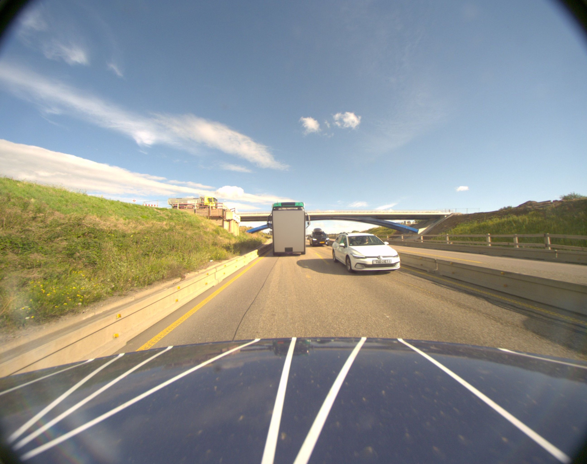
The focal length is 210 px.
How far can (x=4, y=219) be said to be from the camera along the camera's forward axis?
8358mm

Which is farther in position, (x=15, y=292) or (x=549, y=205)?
(x=549, y=205)

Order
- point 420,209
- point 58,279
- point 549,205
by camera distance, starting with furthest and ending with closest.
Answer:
point 420,209 > point 549,205 > point 58,279

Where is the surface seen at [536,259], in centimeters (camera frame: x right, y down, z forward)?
(1174, 125, 1002)

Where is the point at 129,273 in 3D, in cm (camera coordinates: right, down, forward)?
(-449, 106, 560)

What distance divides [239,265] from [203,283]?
12.9 ft

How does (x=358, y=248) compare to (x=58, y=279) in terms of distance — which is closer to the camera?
(x=58, y=279)

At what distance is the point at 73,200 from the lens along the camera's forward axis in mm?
16146

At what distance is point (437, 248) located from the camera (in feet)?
55.1

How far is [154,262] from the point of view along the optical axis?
7.90m

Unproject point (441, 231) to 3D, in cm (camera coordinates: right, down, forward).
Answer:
(4278, -72, 5999)

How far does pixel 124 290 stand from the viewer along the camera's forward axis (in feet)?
18.8

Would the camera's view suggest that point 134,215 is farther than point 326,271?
Yes

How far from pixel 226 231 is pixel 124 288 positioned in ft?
95.3

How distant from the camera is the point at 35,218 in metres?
9.82

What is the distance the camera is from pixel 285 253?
1368cm

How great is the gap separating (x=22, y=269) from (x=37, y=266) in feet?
1.49

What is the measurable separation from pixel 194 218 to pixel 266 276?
25.9m

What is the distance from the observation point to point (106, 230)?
40.1 ft

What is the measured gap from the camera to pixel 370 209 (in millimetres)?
66333

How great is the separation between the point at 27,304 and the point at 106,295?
1.18 m

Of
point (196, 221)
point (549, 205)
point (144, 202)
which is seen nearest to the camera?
point (196, 221)

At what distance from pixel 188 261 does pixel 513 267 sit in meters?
14.5
